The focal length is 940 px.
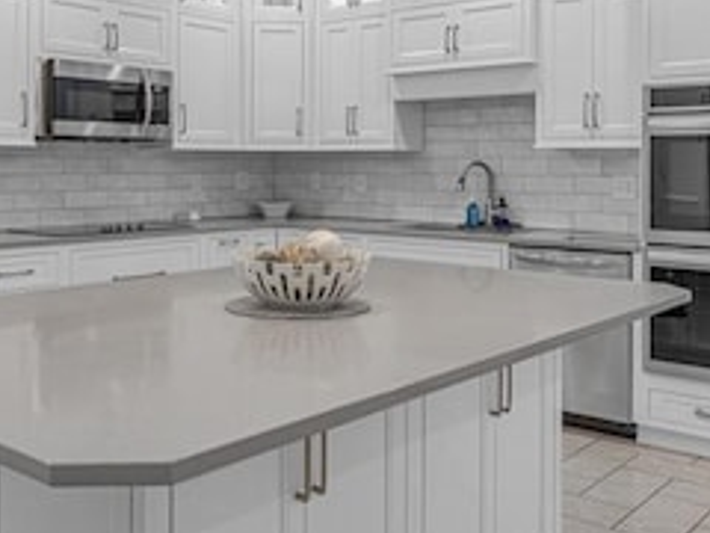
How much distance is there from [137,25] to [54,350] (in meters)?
3.51

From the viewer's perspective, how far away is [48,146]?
16.2 ft

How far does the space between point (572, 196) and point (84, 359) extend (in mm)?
3755

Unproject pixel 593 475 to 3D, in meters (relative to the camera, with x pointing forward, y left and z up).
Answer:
(3.92, -0.94, -0.82)

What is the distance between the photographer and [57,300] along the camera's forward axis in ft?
7.97

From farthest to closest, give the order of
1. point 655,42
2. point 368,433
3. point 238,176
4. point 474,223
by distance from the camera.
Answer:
point 238,176
point 474,223
point 655,42
point 368,433

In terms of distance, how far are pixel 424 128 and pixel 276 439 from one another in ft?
14.6

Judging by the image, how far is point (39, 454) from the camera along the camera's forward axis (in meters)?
1.17

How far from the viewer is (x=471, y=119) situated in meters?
5.41

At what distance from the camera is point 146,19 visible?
4974 millimetres

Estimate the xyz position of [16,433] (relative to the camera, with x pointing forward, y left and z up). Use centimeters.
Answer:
(126, 46, -22)

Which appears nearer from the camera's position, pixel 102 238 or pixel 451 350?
pixel 451 350

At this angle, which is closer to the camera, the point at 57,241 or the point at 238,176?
the point at 57,241

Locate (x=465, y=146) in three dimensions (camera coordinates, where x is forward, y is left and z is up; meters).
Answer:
(5.45, -0.63, 0.71)

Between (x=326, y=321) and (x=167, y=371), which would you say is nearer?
(x=167, y=371)

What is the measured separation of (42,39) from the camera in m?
4.48

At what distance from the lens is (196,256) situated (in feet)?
16.7

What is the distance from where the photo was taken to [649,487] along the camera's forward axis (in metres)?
3.80

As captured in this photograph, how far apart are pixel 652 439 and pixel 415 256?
1444 millimetres

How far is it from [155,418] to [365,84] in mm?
4288

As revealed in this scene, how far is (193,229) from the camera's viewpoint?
16.7ft

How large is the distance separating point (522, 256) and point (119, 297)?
7.92 ft

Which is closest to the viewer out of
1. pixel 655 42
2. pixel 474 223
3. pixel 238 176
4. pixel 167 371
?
pixel 167 371
